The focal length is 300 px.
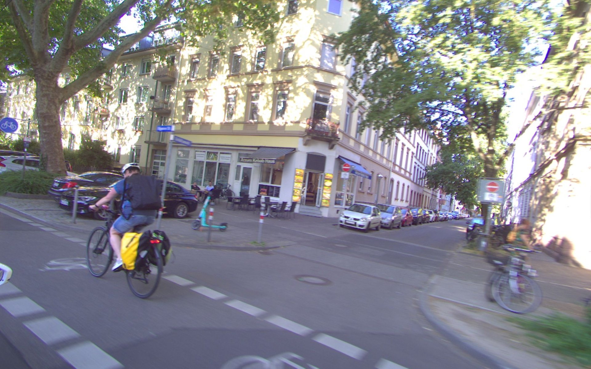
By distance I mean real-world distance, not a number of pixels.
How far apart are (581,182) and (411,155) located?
92.2 ft

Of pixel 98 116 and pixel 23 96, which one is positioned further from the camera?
pixel 23 96

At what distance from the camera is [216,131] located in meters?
23.6

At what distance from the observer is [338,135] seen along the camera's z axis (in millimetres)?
20487

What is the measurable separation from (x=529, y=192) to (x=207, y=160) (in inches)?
1068

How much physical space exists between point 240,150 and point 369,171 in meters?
11.5

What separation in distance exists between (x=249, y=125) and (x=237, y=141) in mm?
1504

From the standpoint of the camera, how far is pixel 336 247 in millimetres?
9659

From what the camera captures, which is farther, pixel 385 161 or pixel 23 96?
pixel 23 96

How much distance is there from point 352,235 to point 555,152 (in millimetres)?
12689

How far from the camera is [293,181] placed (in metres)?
19.7

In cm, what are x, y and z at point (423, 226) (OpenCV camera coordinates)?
(1169, 302, 2806)

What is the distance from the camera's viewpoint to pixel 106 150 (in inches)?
1014

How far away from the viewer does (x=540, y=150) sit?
22.8 m

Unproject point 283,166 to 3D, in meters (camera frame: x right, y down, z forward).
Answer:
(-0.85, -1.65, 20.16)

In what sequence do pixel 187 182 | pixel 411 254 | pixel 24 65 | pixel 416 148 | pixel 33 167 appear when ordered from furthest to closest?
pixel 416 148, pixel 187 182, pixel 33 167, pixel 24 65, pixel 411 254

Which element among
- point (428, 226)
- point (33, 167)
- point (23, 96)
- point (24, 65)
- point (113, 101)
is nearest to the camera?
point (24, 65)

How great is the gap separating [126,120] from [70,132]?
471 inches

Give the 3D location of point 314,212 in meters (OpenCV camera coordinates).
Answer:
(1.12, 1.22, 19.88)

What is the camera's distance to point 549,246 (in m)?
15.5

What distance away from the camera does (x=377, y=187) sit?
29945 millimetres

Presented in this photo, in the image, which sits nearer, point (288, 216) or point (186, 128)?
point (288, 216)

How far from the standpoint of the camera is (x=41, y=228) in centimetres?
736
